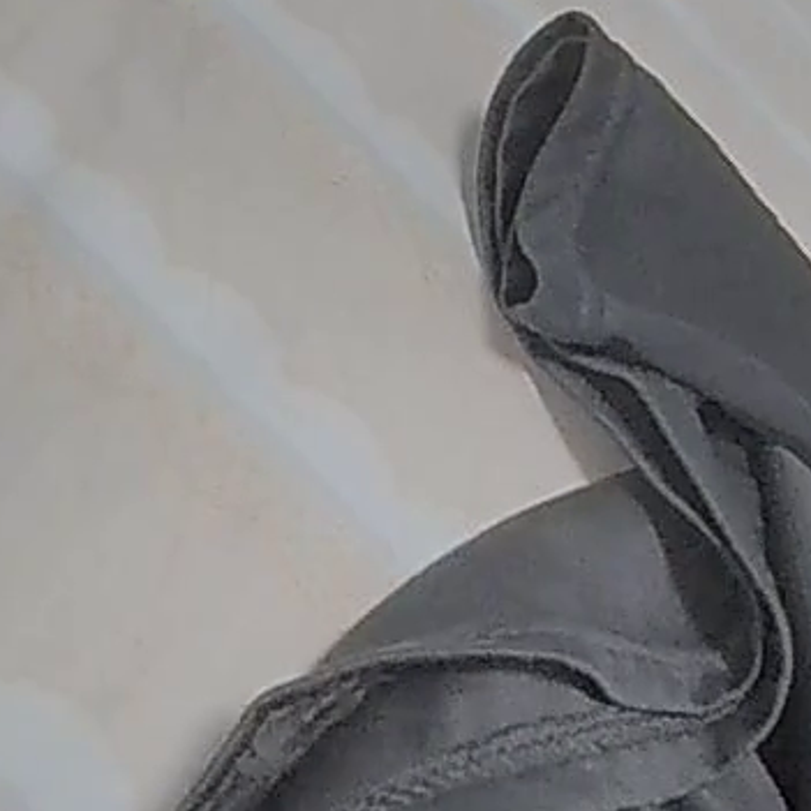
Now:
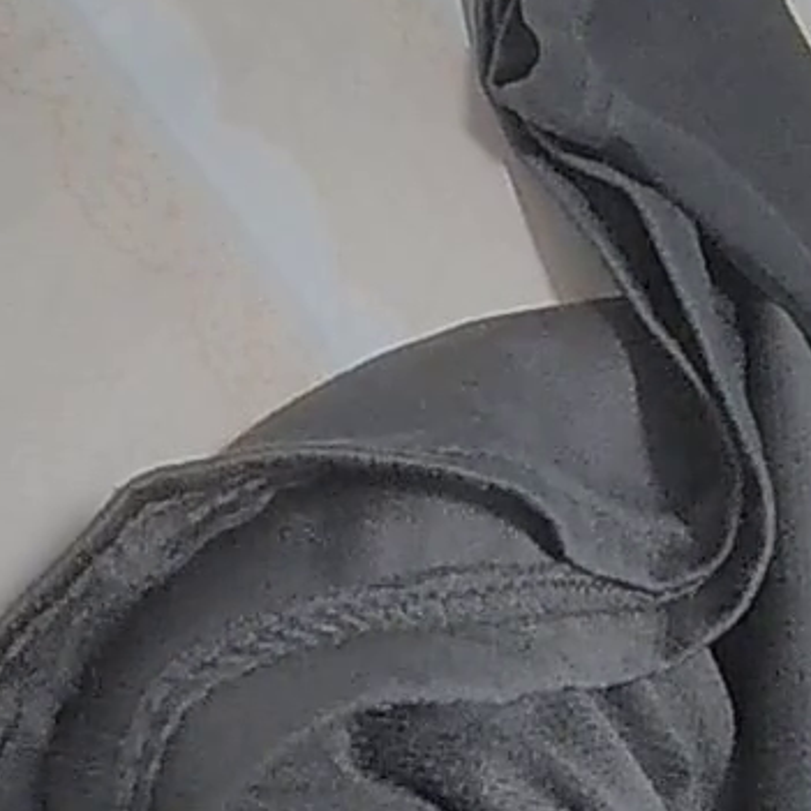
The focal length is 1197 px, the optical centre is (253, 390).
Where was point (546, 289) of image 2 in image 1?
[573, 472]
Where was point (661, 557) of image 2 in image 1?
[701, 685]
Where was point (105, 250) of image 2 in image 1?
[206, 511]
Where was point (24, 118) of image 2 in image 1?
[128, 415]
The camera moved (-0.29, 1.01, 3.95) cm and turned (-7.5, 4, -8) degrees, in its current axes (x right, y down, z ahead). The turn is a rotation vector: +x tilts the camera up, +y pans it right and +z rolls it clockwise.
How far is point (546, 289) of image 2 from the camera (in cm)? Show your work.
Same point in image 1: (573, 472)
Lens distortion: small
With the camera's turn undone = (573, 472) rotated by (7.5, -4, 8) degrees = (481, 353)
Parallax in x = 481 − 546 = -65 px
Pixels from centre = 481 − 253 = 228 px
Depth = (focal length × move right − pixels from centre × move ahead) ÷ parallax = (1197 × (-0.29) − 228 × 3.95) ÷ (-65) = (-347.13 − 900.6) ÷ (-65) = -1247.73 ÷ (-65) = 19.2 cm
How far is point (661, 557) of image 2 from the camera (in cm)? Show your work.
Same point in image 1: (701, 685)
Lens distortion: too large to triangulate
Depth by eye ≈ 16.8 cm
